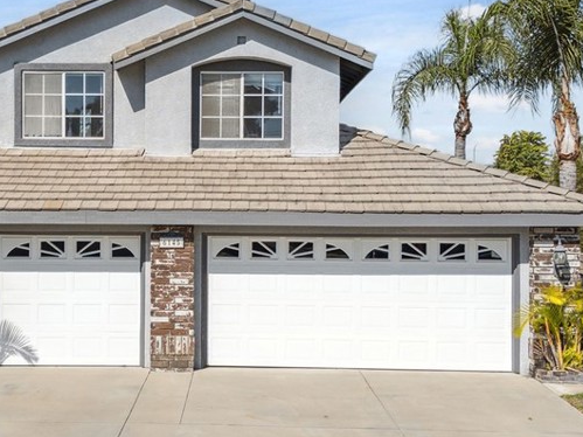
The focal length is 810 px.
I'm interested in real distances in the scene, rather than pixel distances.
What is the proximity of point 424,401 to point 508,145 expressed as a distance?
154 feet

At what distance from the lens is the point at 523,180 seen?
13580 millimetres

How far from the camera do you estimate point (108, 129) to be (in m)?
14.3

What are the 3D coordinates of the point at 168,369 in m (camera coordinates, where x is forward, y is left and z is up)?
(12.36, 1.89, -2.32)

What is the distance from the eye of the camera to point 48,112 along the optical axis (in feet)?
47.2

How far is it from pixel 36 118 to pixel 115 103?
148cm

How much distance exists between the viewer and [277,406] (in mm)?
10699

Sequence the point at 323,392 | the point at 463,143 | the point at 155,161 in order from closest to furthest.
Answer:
the point at 323,392 < the point at 155,161 < the point at 463,143

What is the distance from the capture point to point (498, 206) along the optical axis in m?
12.6

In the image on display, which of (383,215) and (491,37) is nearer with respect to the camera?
(383,215)

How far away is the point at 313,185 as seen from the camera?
43.0ft

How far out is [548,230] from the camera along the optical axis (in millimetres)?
12835

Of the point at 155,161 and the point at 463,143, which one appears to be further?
the point at 463,143

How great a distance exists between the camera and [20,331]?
40.9 feet

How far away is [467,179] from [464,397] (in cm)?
368

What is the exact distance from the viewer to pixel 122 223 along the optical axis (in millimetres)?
12076

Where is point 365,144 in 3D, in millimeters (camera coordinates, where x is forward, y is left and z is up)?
(14958, -1302, 1348)

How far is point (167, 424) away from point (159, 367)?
2852 millimetres

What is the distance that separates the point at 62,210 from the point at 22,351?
2.43 metres

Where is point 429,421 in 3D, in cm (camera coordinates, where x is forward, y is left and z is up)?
(1031, -166, -248)

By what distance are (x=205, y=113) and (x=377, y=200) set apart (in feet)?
12.1

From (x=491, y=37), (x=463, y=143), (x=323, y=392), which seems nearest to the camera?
(x=323, y=392)

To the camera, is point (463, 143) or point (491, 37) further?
point (463, 143)
